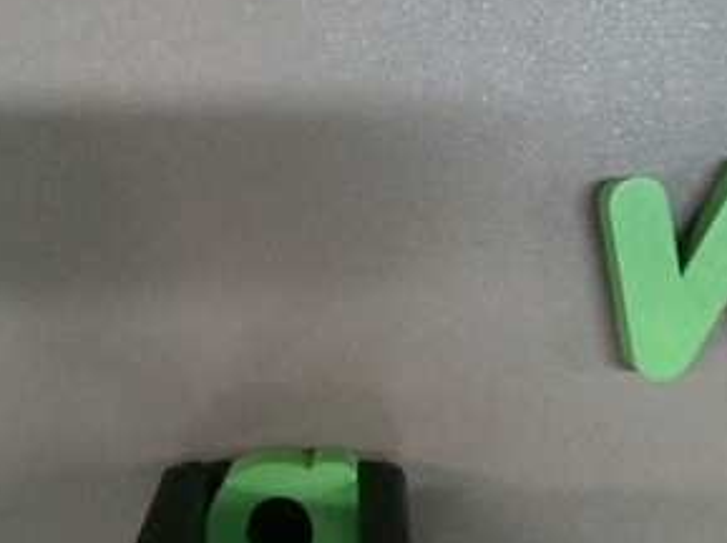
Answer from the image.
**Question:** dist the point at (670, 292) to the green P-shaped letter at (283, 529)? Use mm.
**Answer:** Roughly 71 mm.

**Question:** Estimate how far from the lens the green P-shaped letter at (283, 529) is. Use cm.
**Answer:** 16.1 cm from the camera.

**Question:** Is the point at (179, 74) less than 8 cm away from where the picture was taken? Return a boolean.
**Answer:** false

